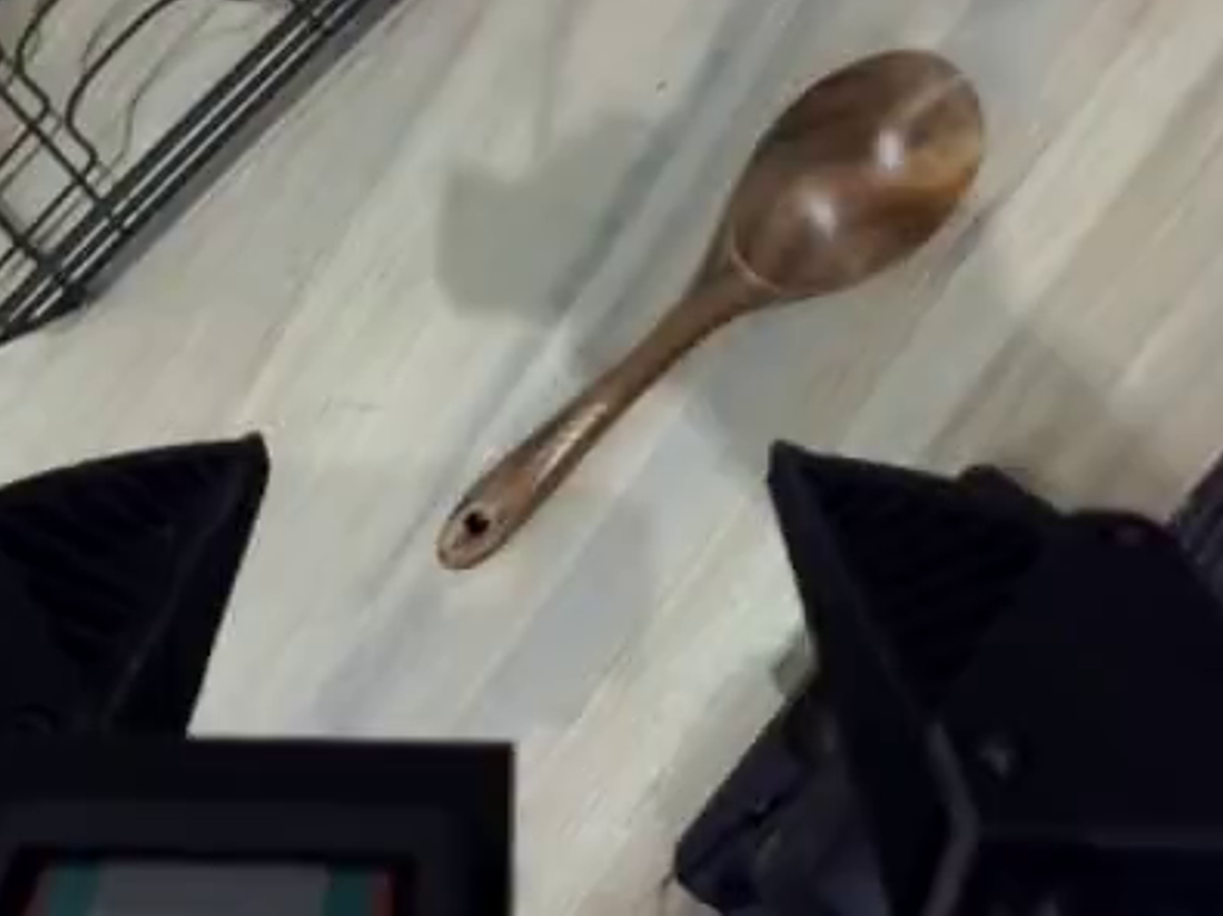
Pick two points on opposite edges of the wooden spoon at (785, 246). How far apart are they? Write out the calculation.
Actual span ≈ 25.6 cm
Opposite edges: (464, 567), (959, 73)
Span in the image = √((959 - 464)² + (567 - 73)²) = 699 px
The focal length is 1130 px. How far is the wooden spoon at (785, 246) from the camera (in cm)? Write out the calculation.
Depth = focal length × actual span / span in the image = 1130 × 25.6 / 699 = 41.4 cm
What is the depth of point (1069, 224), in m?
0.406
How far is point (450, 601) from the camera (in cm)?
45.8
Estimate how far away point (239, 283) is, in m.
0.452
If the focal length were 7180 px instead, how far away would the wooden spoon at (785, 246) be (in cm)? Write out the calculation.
Depth = focal length × actual span / span in the image = 7180 × 25.6 / 699 = 263.0 cm
